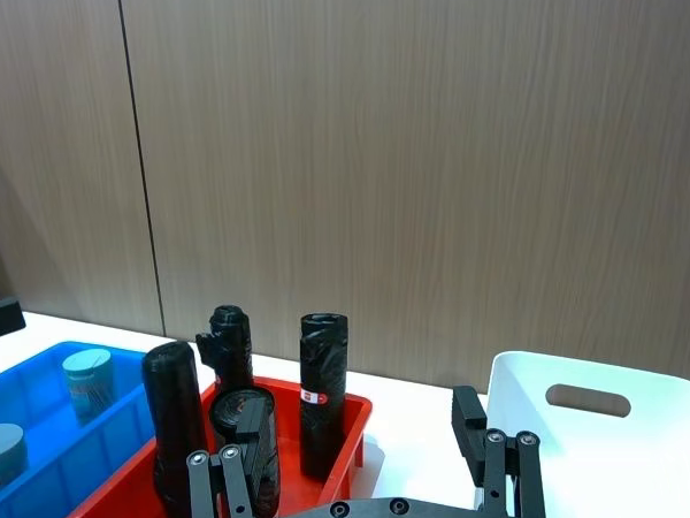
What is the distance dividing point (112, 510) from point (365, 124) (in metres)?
0.458

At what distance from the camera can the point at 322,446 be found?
1.432 ft

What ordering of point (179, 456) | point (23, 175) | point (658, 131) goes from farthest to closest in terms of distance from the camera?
point (23, 175)
point (658, 131)
point (179, 456)

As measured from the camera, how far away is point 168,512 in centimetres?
39.3

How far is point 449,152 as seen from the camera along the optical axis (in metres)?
0.523

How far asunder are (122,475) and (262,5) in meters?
0.520

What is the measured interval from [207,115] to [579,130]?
45.6 centimetres

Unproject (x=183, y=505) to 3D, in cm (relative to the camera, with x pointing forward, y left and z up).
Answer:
(39.0, 14.0, -21.5)

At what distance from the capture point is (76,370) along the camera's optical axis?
49.5cm

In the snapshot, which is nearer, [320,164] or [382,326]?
[320,164]

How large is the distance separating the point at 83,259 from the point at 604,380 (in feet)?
2.529

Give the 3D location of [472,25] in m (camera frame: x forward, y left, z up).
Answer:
(0.475, -0.134, 0.245)

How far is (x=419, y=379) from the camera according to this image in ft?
2.062

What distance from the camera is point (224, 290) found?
2.247 feet

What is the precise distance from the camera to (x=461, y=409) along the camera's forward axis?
0.488 feet

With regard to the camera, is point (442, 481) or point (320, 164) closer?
point (442, 481)

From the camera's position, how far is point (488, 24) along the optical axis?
0.469 m

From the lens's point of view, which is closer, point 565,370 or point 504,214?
point 565,370

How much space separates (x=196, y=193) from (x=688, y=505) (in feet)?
2.180

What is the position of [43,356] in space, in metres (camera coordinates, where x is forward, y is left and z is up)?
(0.548, 0.367, -0.118)

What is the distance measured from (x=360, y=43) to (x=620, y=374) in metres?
0.450

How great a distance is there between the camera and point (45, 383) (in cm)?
55.1

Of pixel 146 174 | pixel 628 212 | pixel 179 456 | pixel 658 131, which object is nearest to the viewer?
pixel 179 456
